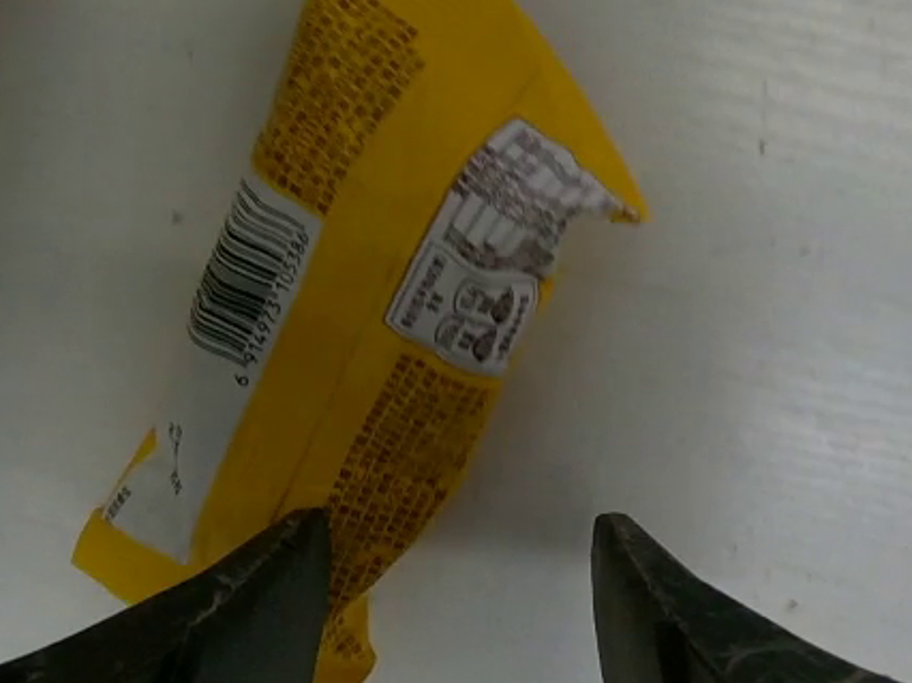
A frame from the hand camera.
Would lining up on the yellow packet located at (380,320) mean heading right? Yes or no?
no
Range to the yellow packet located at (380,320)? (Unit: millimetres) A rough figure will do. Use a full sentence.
In camera coordinates, the yellow packet located at (380,320) has a depth of 133 mm.
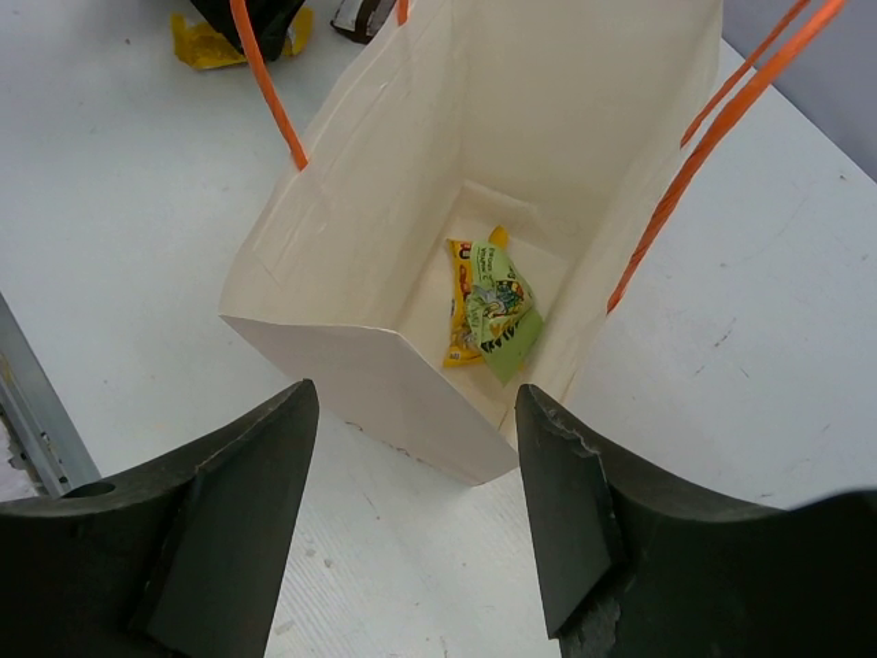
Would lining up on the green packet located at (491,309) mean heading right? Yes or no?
yes
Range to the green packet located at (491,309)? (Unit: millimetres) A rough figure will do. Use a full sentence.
In camera coordinates, the green packet located at (491,309) has a depth of 401 mm.
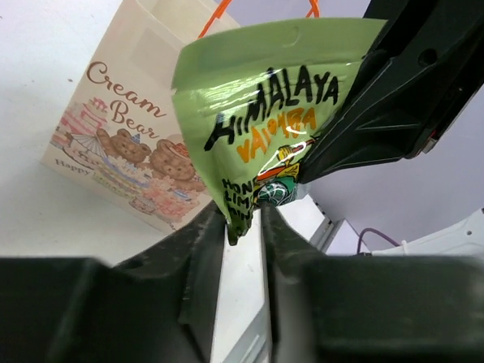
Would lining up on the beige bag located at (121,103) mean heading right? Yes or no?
no
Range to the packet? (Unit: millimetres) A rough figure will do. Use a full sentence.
In camera coordinates, the packet has a depth of 123 mm.
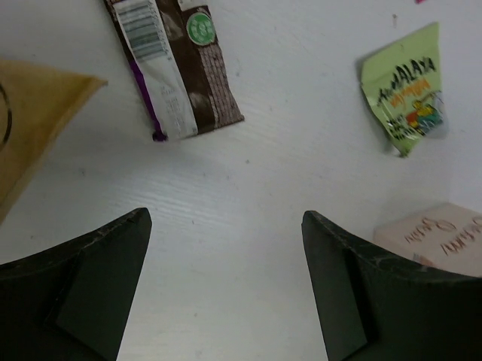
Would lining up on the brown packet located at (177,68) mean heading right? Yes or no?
no
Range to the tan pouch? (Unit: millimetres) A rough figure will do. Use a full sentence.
In camera coordinates, the tan pouch has a depth of 98 mm.
